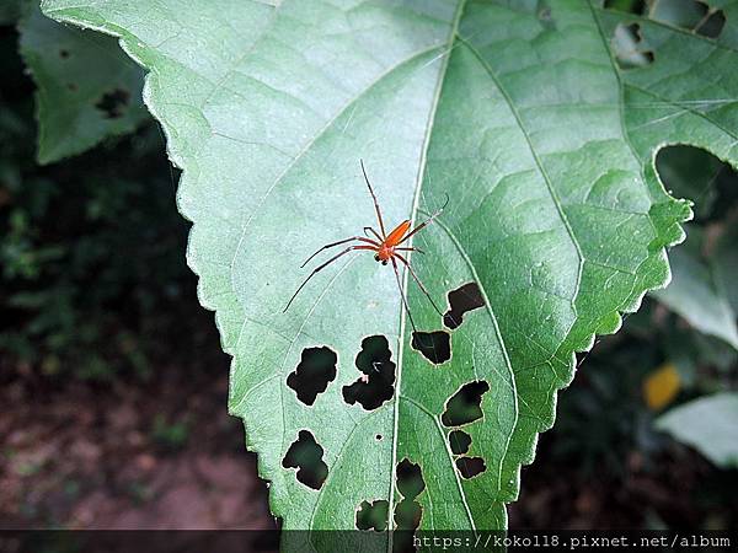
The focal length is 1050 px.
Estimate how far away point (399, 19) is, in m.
0.415
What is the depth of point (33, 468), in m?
1.011
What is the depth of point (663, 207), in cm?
37.7
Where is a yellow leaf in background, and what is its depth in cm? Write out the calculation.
Location: (661, 386)
Endpoints: (651, 409), (672, 363)
Size in pixels = √((672 − 651)² + (409 − 363)²) = 51 px
Real size ≈ 4.0 cm
Distance from the camera = focal length × real size / size in pixels = 1050 × 4.0 / 51 = 82.4 cm
